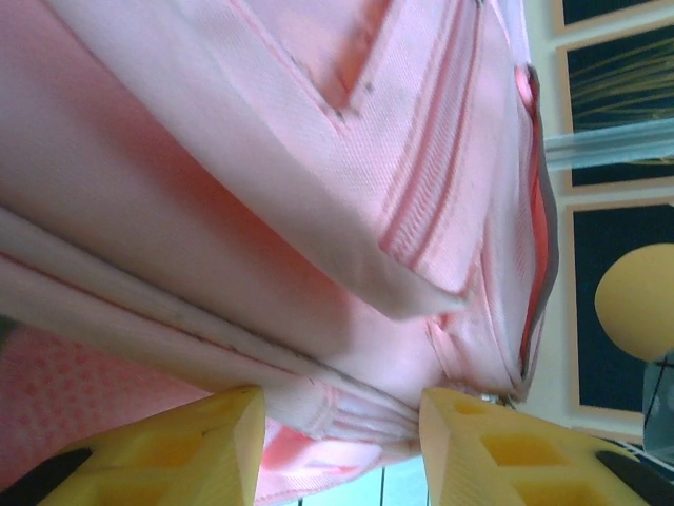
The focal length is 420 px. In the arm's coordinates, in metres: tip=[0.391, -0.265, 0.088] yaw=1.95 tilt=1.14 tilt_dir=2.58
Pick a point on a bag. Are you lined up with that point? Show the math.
Bag: pixel (289, 197)
Where the gripper would land if lowered vertically: (289, 399)
Gap right in the picture ≈ -0.010 m
Gap up in the picture ≈ 0.047 m
Picture right, in the arm's axes = (cos(yaw), sin(yaw)) = (cos(1.95), sin(1.95)) = (-0.370, 0.929)
Picture up, in the arm's axes = (-sin(yaw), cos(yaw)) = (-0.929, -0.370)
Move = gap right × picture right + gap up × picture up = -0.010 × (-0.370, 0.929) + 0.047 × (-0.929, -0.370) = (-0.040, -0.027) m
Goal = tip + move = (0.391, -0.265) + (-0.040, -0.027) = (0.351, -0.292) m
Length of the move = √((-0.040)² + (-0.027)²) = 0.048 m
Lined up (within 0.02 m)? 0.048 ≥ 0.02, so no
